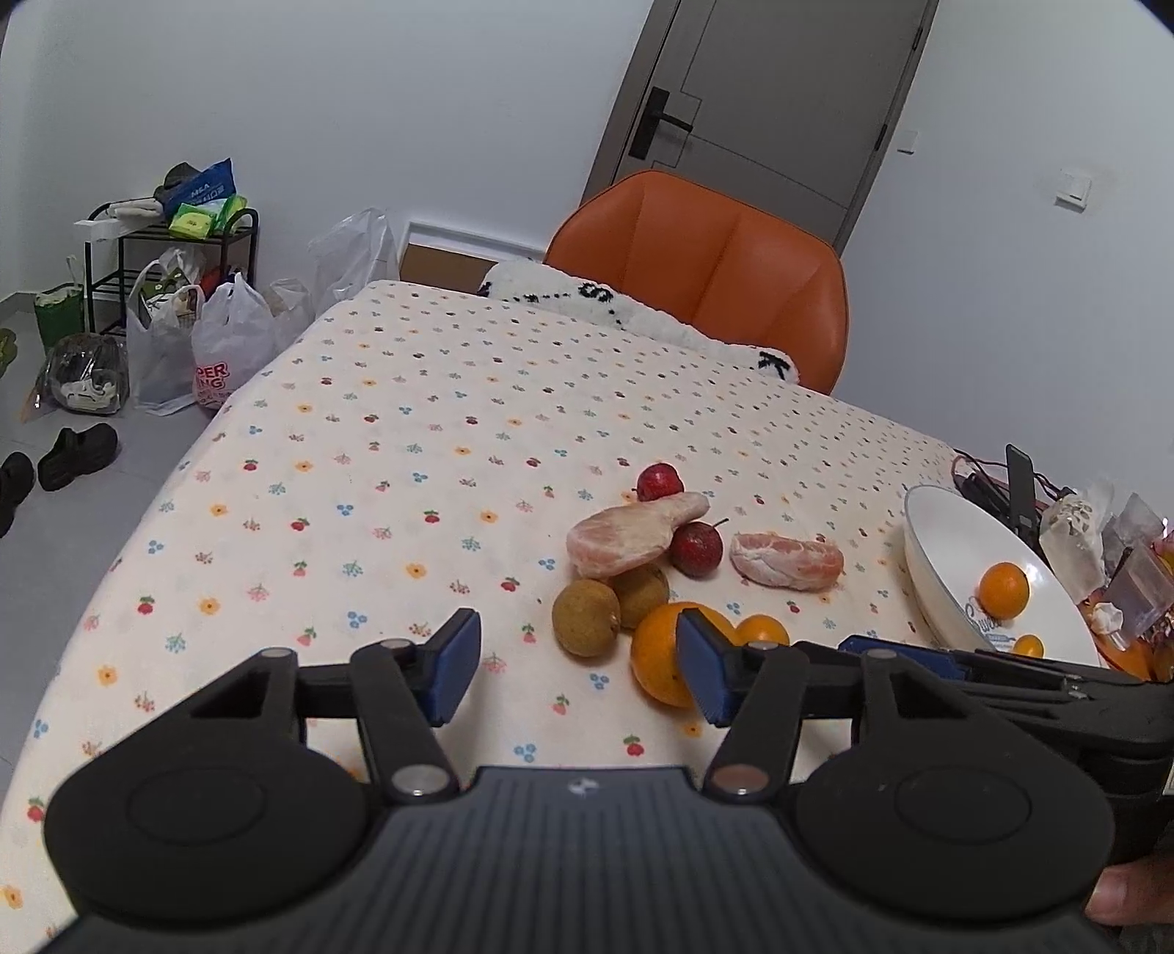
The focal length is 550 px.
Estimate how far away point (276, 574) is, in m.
0.18
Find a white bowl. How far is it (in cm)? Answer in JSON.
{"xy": [952, 538], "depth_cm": 34.3}
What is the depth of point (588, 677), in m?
0.19
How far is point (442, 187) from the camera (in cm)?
141.2
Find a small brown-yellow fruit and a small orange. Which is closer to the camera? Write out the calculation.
Small brown-yellow fruit: at (585, 614), depth: about 18.5 cm
Small orange: at (1004, 591), depth: about 28.3 cm
Compare the depths: 18.5 < 28.3
Closer to the camera: small brown-yellow fruit
